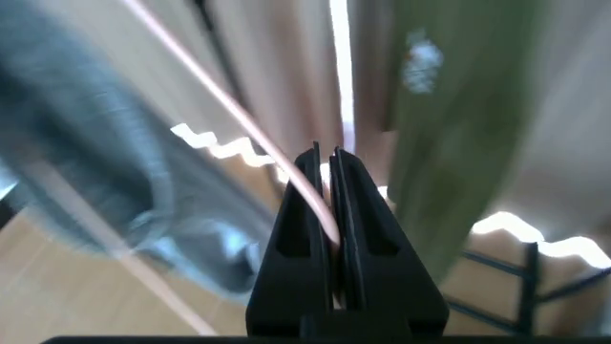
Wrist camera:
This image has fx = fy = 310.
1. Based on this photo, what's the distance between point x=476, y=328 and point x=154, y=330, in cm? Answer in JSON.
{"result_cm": 97.7}
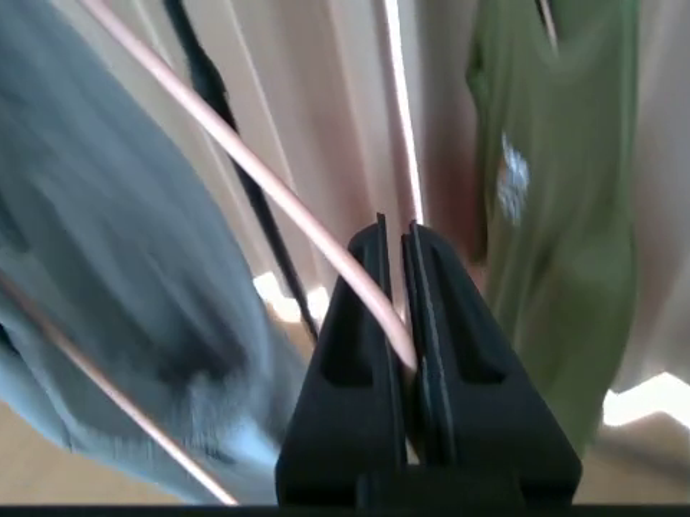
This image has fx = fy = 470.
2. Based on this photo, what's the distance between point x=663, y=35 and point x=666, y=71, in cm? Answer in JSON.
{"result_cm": 3.5}
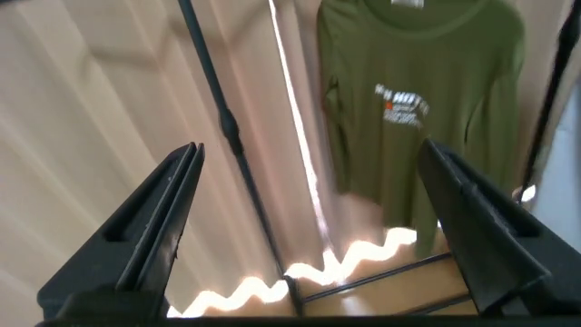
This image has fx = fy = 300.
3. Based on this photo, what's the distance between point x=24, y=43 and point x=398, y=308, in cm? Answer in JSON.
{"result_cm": 118.2}
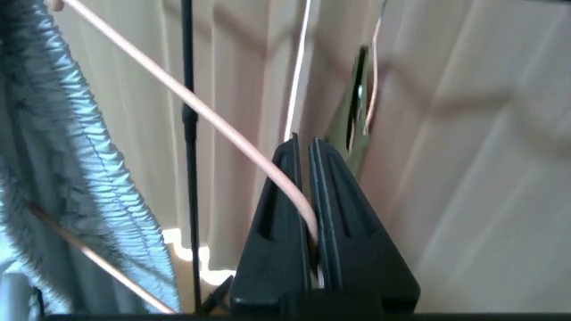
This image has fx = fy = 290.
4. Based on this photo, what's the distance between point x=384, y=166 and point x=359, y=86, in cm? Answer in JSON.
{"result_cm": 16.3}
